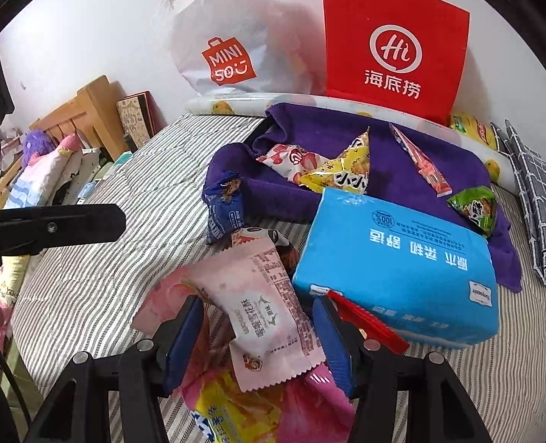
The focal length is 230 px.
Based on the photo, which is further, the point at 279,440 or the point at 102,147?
the point at 102,147

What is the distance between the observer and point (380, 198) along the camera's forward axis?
239mm

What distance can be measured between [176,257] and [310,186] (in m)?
0.144

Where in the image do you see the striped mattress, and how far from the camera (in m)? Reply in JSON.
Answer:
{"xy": [84, 281], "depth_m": 0.188}

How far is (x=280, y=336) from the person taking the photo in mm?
97

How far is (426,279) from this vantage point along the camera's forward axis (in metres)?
0.115

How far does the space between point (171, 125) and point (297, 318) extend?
17.94 inches

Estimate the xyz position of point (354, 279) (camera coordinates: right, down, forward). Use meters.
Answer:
(0.045, 0.031, 0.120)

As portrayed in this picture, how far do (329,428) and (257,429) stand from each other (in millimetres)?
34

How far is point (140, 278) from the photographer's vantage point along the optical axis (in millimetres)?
189

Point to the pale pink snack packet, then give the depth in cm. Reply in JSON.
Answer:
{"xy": [262, 311], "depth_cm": 10.3}

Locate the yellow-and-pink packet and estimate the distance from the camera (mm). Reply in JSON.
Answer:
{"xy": [247, 420], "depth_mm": 78}

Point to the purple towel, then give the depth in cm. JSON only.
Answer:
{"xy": [338, 137], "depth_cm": 32.4}

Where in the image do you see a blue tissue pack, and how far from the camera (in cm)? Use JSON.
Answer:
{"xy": [406, 265], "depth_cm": 12.2}

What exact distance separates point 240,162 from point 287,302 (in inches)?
6.91

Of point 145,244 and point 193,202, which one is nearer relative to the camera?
point 145,244

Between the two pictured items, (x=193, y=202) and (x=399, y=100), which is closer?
(x=193, y=202)

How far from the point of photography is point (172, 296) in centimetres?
11.0

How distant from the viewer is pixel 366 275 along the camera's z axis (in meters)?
0.121

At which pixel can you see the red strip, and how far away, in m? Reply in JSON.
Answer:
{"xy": [368, 322], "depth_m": 0.105}

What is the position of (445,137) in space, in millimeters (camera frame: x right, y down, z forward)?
(271, -138, 275)

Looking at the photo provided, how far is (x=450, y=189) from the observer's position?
9.64 inches

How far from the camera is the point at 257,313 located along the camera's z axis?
0.102 metres
